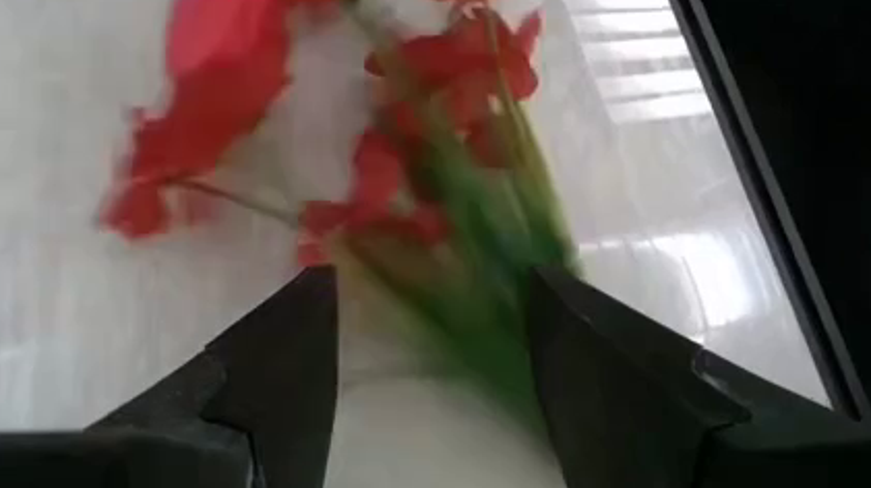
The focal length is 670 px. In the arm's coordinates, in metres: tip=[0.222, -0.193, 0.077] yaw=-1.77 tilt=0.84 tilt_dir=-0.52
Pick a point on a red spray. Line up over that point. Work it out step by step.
Red spray: at (427, 114)
Where the gripper would land: (316, 371)
Error right in the picture ≈ 0.029 m
Error up in the picture ≈ 0.075 m
Picture right, in the arm's axes = (cos(yaw), sin(yaw)) = (cos(-1.77), sin(-1.77)) = (-0.198, -0.980)
Picture up, in the arm's axes = (-sin(yaw), cos(yaw)) = (0.980, -0.198)
Move = error right * picture right + error up * picture up = 0.029 * (-0.198, -0.980) + 0.075 * (0.980, -0.198) = (0.068, -0.043) m
New position = tip + move = (0.222, -0.193) + (0.068, -0.043) = (0.290, -0.236) m
Distance to move = sqrt(0.068^2 + (-0.043)^2) = 0.080 m
Lined up to begin with (within 0.02 m)? 0.080 >= 0.02, so no
